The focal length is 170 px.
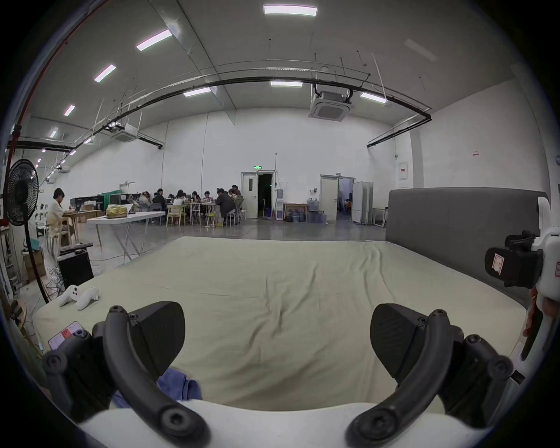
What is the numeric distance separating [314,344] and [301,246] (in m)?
0.92

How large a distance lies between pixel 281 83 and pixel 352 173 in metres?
5.11

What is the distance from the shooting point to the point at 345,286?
2.045ft

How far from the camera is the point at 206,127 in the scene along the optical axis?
266.70 inches

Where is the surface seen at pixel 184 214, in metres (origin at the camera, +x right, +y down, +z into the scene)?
(-3.236, -0.355, 5.016)

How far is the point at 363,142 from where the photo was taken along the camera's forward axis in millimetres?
6964

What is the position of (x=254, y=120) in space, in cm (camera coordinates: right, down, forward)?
(-119.6, -496.0, 679.0)

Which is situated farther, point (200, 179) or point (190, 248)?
point (200, 179)

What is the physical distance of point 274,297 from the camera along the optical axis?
55.7 cm

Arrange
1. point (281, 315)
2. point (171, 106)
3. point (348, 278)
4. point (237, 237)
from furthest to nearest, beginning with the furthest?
point (171, 106) > point (237, 237) > point (348, 278) > point (281, 315)

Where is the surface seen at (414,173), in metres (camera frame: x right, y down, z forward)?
(6.189, -2.386, 5.778)

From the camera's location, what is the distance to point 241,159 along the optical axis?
7089 mm

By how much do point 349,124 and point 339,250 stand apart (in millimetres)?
8258

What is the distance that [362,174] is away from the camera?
7.22 m

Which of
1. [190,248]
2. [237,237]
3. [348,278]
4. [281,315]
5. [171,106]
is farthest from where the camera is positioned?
[171,106]

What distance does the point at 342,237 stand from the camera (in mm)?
4209

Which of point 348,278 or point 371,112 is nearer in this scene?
point 348,278

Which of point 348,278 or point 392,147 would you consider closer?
point 348,278

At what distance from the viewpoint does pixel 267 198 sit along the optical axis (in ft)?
24.85

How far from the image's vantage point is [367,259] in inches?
36.77

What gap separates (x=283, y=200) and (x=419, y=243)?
6.57m

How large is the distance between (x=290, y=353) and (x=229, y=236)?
371.1cm

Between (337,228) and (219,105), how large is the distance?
7.51 m
